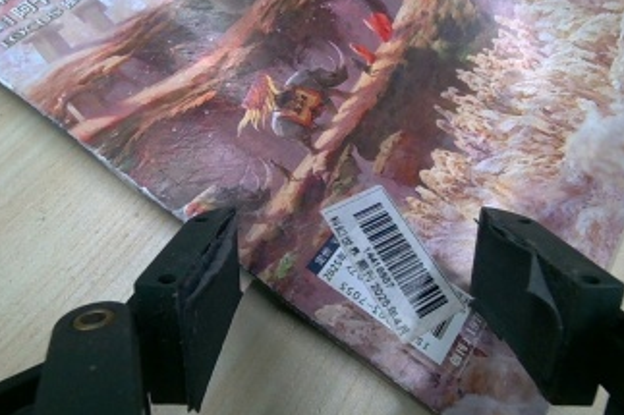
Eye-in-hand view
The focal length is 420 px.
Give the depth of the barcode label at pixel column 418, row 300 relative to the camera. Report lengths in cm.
Maybe 11.0 cm.
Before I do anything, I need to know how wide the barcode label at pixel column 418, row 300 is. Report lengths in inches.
I'd say 0.7 in.
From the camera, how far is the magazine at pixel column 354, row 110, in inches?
Around 5.1 in.
